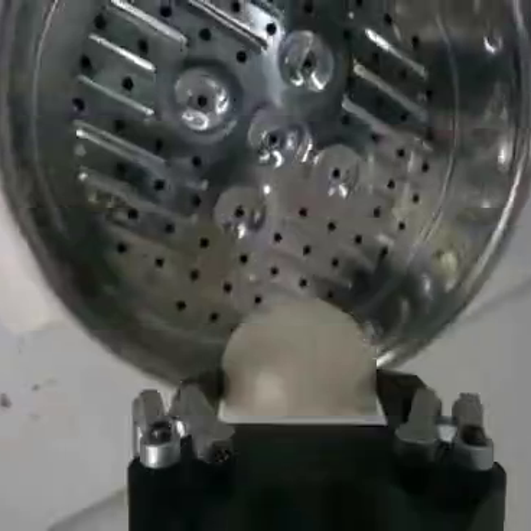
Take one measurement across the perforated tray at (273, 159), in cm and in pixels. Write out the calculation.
Physical size ≈ 29.3 cm
Opposite edges: (3, 191), (527, 191)
Size in pixels = 527 − 3 = 524 px
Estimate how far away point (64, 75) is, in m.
0.26
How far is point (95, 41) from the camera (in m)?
0.27
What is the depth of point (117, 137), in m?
0.29
